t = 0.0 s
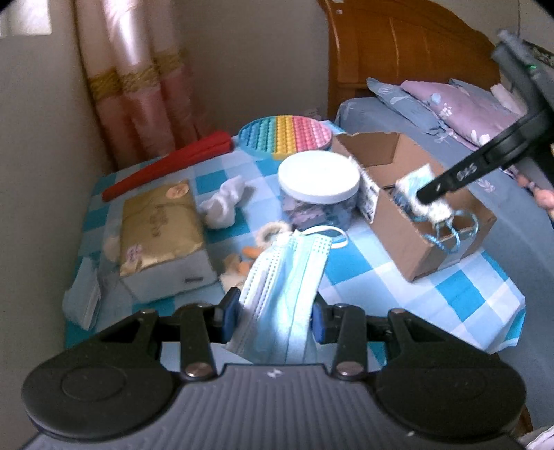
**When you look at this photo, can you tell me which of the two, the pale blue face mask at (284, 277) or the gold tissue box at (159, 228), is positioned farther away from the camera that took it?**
the gold tissue box

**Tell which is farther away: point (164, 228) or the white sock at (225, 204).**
The white sock at (225, 204), by depth.

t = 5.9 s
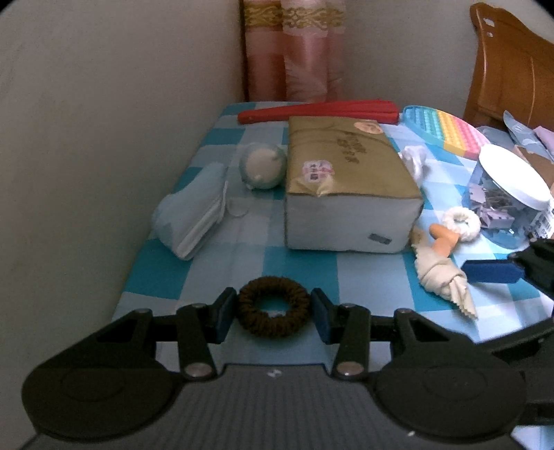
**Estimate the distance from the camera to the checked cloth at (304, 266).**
Close to 18.9 cm.

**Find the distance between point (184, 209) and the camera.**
19.4 cm from the camera.

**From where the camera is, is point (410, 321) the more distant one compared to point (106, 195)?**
Nope.

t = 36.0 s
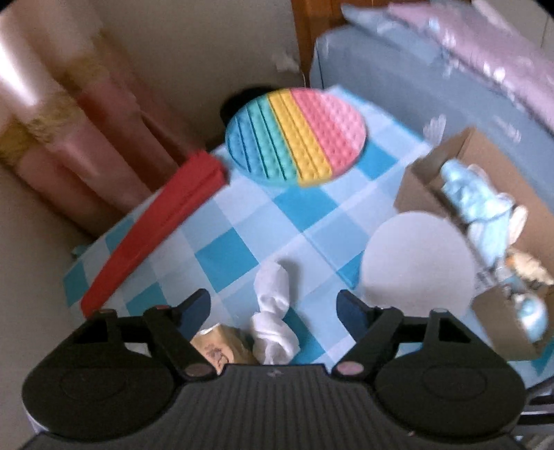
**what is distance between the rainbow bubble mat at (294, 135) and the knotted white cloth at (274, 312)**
My estimate is 23.2 cm.

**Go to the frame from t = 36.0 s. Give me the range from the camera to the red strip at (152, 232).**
About 29.6 cm from the camera.

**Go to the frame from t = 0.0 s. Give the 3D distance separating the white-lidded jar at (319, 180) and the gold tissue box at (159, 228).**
Just about 18.3 cm.

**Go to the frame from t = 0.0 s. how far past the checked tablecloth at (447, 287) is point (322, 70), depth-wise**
That's about 85.3 cm.

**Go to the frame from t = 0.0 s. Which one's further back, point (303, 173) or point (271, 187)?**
I'd go with point (271, 187).

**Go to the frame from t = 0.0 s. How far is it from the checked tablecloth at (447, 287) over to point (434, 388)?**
Best guess: 26.1 cm.

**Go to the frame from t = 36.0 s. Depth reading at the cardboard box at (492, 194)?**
It's roughly 18.5 cm from the lens.

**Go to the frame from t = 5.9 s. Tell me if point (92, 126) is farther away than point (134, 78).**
Nope.

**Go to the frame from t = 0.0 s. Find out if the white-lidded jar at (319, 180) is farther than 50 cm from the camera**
Nope.

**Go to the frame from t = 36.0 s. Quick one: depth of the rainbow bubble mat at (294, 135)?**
It's roughly 33.2 cm from the lens.

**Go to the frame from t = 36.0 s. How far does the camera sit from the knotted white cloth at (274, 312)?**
Estimated at 21.9 cm.

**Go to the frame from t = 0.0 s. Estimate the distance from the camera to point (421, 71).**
About 104.4 cm from the camera.

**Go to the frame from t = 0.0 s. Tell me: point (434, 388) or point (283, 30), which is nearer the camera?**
Point (434, 388) sits closer.

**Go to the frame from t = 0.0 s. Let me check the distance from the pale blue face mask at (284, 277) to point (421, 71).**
~152.0 cm

